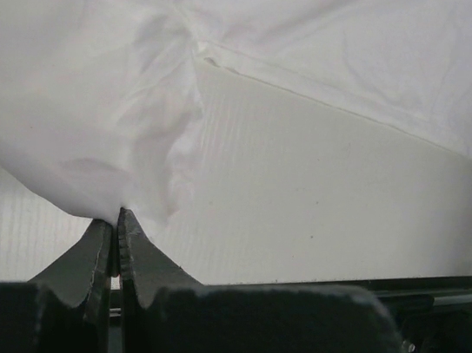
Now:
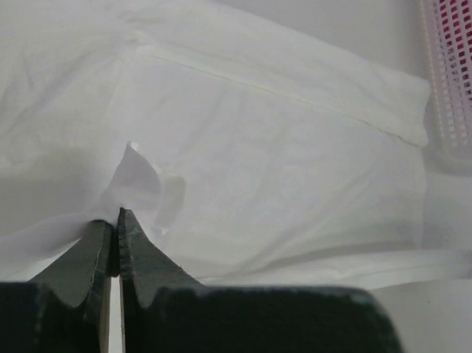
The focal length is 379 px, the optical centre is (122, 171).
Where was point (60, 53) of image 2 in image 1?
out of view
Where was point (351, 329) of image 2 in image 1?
on the gripper
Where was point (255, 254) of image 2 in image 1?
out of view
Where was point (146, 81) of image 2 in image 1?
out of view
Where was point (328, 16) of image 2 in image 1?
out of view
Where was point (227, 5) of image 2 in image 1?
out of view
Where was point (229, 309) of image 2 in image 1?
on the gripper
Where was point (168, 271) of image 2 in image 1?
on the gripper
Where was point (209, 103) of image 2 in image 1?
out of view
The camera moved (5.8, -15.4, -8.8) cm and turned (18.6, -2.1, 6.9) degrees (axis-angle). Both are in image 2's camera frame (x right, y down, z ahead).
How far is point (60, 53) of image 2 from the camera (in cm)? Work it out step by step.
In image 1: out of view, so can't triangulate
Estimated depth ≈ 34.7 cm
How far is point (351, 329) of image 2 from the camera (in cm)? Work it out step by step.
In image 1: it moves with the camera, so can't triangulate
Estimated depth ≈ 3.1 cm
